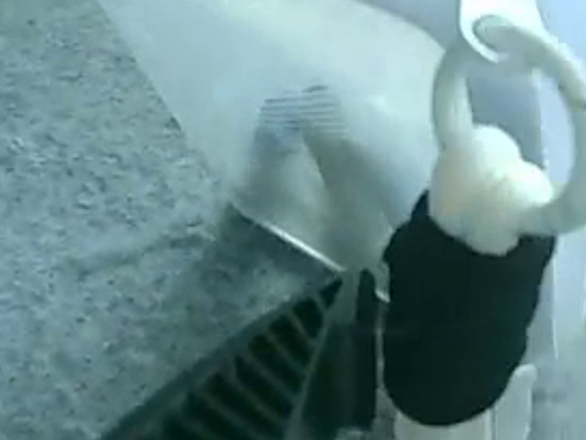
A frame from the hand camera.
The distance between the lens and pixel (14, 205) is 33.9 cm.
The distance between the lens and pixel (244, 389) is 10.5 cm.
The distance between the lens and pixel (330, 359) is 11.5 cm.
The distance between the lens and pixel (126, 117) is 37.6 cm.
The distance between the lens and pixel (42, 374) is 28.8 cm.
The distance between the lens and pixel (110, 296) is 31.0 cm.
